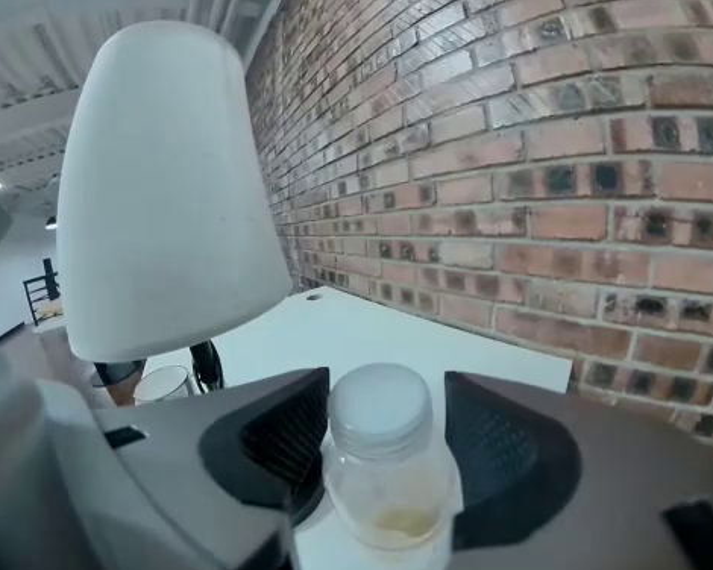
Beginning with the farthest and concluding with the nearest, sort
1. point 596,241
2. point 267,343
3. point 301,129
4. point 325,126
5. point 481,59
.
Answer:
point 301,129
point 325,126
point 267,343
point 481,59
point 596,241

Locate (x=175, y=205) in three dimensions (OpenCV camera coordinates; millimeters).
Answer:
(-79, -32, 83)

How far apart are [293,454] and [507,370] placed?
361 millimetres

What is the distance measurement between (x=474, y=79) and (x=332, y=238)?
0.614m

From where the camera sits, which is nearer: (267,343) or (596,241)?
(596,241)

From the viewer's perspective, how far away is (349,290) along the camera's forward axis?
780mm

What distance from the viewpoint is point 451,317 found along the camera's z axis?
466 millimetres

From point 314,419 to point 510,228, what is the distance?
379 millimetres

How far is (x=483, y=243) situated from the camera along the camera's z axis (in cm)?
36.2

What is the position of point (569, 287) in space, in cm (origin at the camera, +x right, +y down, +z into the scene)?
(31.9, 1.2, 26.0)

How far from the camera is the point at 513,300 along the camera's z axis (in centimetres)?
34.4

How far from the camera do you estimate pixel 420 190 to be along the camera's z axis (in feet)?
1.438

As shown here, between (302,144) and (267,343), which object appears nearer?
(267,343)

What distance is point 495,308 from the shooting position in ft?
1.234

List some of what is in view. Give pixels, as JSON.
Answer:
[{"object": "small clear bottle", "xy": [384, 467]}]

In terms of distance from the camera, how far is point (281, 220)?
1.185 m

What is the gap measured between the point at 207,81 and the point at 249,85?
2.034 metres

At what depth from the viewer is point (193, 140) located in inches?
3.35
